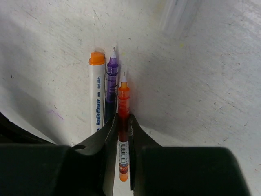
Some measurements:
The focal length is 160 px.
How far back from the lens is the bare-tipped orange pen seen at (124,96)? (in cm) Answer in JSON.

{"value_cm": 13.0}

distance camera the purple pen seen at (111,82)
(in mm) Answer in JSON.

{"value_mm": 128}

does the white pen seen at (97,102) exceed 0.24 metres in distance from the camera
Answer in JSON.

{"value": false}

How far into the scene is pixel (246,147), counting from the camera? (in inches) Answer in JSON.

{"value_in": 4.7}

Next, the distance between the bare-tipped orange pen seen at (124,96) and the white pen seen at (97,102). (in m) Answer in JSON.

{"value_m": 0.029}

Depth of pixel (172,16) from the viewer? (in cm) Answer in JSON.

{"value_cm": 9.6}

